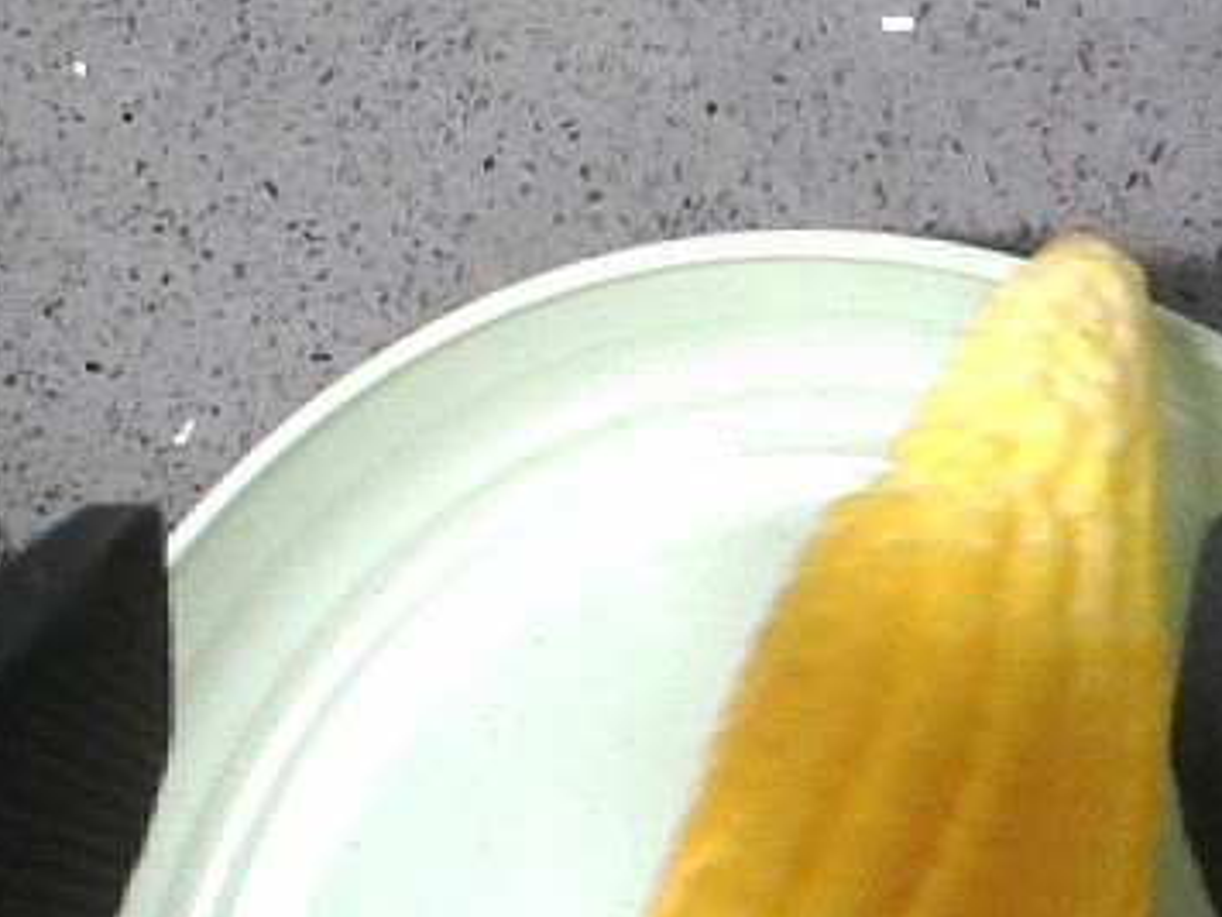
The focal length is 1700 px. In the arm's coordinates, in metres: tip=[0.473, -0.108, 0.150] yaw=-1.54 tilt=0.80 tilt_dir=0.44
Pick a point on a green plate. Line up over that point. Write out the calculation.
Green plate: at (471, 599)
Where the gripper would land: (813, 677)
Gap right in the picture: about -0.063 m
Gap up in the picture: about 0.016 m
Picture right, in the arm's axes = (cos(yaw), sin(yaw)) = (cos(-1.54), sin(-1.54)) = (0.031, -1.000)
Picture up, in the arm's axes = (-sin(yaw), cos(yaw)) = (1.000, 0.031)
Move = gap right * picture right + gap up * picture up = -0.063 * (0.031, -1.000) + 0.016 * (1.000, 0.031) = (0.014, 0.063) m
New position = tip + move = (0.473, -0.108) + (0.014, 0.063) = (0.487, -0.045) m
Length of the move = sqrt(0.014^2 + 0.063^2) = 0.065 m
Lined up already (within 0.02 m)? 0.065 >= 0.02, so no
